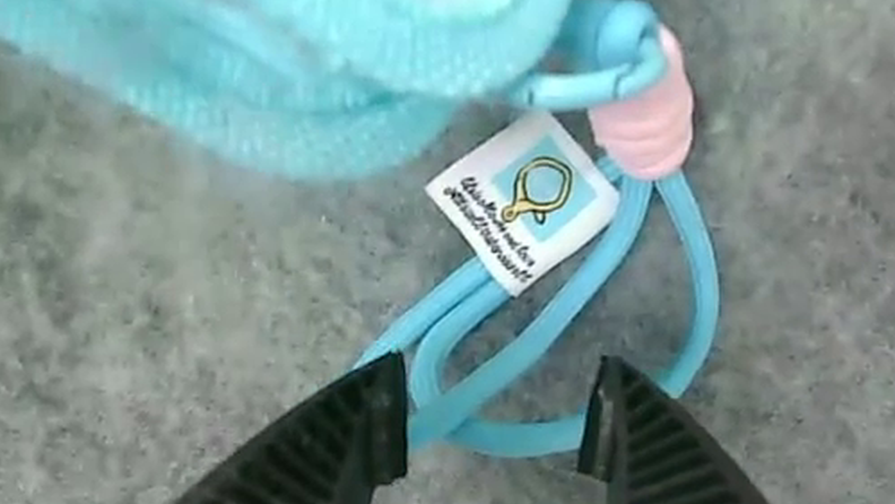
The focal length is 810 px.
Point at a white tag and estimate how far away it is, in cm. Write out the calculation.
Pixel: (528, 199)
Endpoints: (469, 243), (585, 152)
Span in pixels = sqrt((585 - 469)**2 + (243 - 152)**2) = 147 px
True span ~ 3.0 cm
Distance from the camera = focal length * true span / span in pixels = 810 * 3.0 / 147 = 16.5 cm
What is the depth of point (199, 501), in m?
0.093
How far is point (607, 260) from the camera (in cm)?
16.3
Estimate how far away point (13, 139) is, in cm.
15.2
